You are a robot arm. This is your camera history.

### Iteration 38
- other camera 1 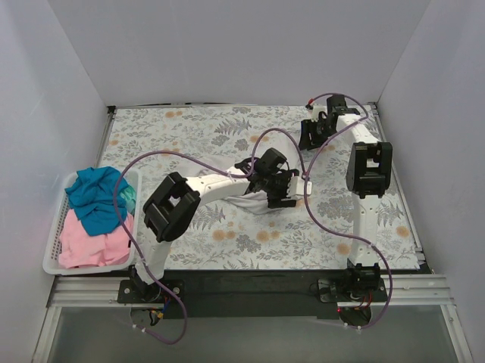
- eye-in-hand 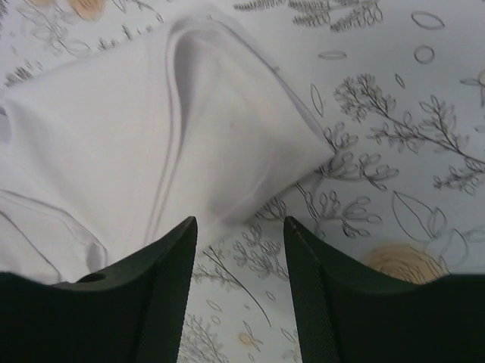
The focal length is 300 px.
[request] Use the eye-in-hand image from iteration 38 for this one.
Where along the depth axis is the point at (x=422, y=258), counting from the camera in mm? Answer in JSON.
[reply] {"result_mm": 131}
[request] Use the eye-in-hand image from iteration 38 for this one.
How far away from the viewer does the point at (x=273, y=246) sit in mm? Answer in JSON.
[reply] {"result_mm": 160}

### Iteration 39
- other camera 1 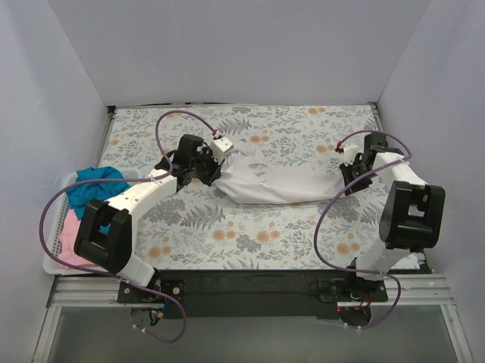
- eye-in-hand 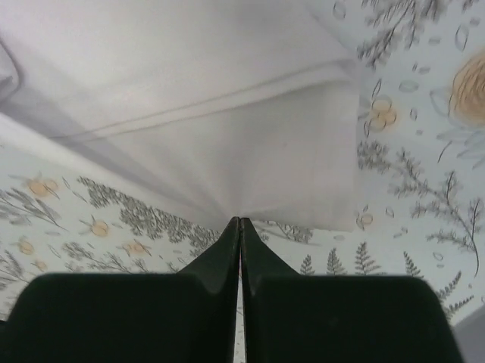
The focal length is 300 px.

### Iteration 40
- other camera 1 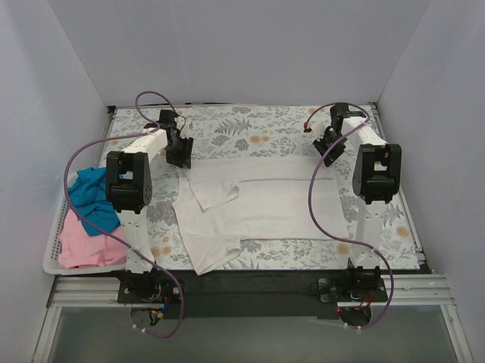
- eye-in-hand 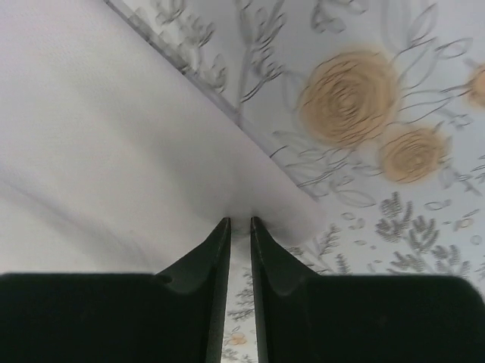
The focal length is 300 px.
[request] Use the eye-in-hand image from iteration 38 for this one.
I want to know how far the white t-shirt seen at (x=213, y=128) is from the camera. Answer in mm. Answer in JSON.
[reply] {"result_mm": 153}
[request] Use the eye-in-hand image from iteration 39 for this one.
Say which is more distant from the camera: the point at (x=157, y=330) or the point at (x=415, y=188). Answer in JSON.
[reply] {"result": "point at (x=415, y=188)"}
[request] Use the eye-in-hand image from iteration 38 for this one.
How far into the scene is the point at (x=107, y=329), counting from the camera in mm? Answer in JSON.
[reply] {"result_mm": 56}
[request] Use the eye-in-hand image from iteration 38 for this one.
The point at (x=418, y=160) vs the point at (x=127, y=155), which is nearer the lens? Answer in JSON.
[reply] {"result": "point at (x=418, y=160)"}
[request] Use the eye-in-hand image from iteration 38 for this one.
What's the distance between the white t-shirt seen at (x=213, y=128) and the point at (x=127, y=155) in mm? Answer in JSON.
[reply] {"result_mm": 64}
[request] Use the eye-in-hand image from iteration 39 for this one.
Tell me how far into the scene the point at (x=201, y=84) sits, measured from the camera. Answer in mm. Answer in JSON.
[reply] {"result_mm": 153}
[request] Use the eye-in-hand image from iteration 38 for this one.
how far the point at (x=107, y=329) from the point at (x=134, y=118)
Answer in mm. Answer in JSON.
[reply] {"result_mm": 139}
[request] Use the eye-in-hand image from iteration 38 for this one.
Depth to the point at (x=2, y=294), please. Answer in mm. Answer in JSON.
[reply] {"result_mm": 34}
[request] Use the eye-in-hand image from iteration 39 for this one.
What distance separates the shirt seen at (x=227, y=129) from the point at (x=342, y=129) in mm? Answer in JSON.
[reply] {"result_mm": 62}
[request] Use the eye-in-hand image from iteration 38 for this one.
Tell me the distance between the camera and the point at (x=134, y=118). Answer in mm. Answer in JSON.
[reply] {"result_mm": 172}
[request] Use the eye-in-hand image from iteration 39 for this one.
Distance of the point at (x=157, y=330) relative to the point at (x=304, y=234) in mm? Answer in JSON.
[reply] {"result_mm": 175}
